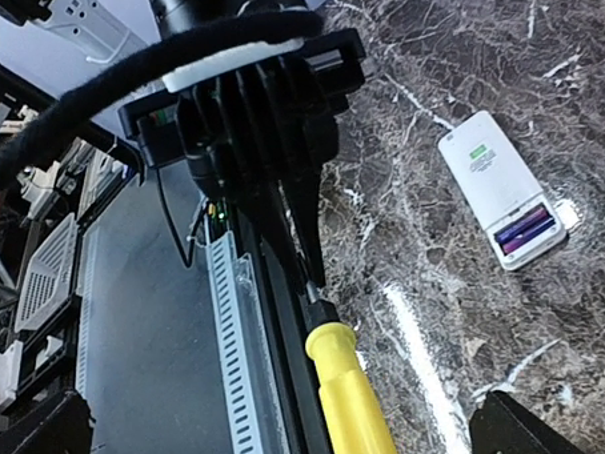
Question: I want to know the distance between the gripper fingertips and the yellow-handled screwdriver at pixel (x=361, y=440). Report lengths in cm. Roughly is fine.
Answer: approx 4 cm

